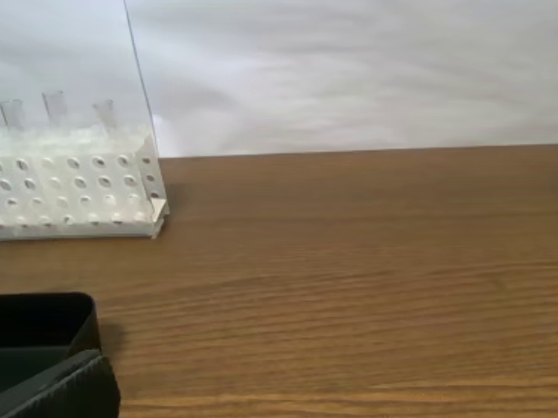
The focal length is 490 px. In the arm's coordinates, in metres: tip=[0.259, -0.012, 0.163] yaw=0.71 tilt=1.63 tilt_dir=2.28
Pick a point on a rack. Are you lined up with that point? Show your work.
Rack: at (52, 185)
Where the gripper would land, going straight down: below the picture
Error right in the picture ≈ -0.291 m
Error up in the picture ≈ 0.304 m
Picture right, in the arm's axes = (cos(yaw), sin(yaw)) = (cos(0.71), sin(0.71)) = (0.758, 0.652)
Picture up, in the arm's axes = (-sin(yaw), cos(yaw)) = (-0.652, 0.758)
Move = error right × picture right + error up × picture up = -0.291 × (0.758, 0.652) + 0.304 × (-0.652, 0.758) = (-0.419, 0.041) m
New position = tip + move = (0.259, -0.012) + (-0.419, 0.041) = (-0.160, 0.029) m
Length of the move = √((-0.419)² + 0.041²) = 0.421 m
Lined up (within 0.02 m)? 0.421 ≥ 0.02, so no
